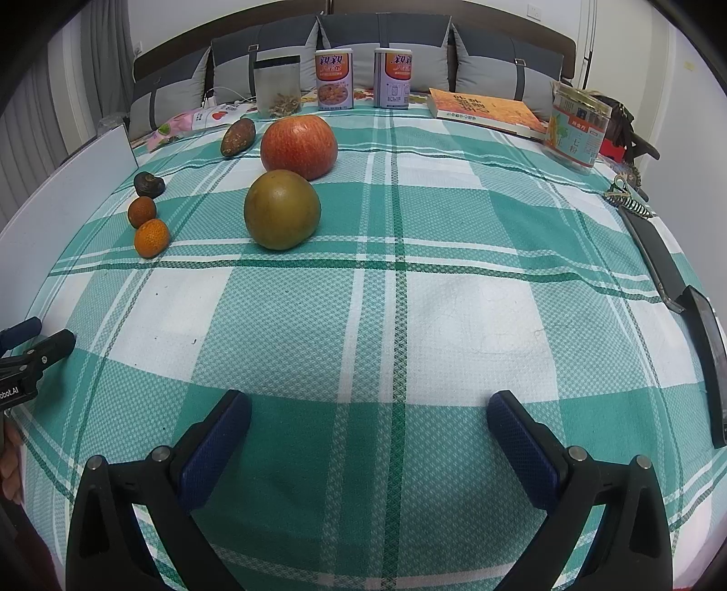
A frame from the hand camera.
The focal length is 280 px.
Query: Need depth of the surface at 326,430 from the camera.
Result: 4.1 inches.
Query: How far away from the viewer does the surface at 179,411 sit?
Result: 4.1 inches.
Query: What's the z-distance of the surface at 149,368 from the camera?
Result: 4.5 inches.
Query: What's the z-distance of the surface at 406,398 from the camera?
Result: 4.4 inches.
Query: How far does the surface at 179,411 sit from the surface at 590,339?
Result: 8.7 inches.
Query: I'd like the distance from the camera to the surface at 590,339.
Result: 4.9 inches.
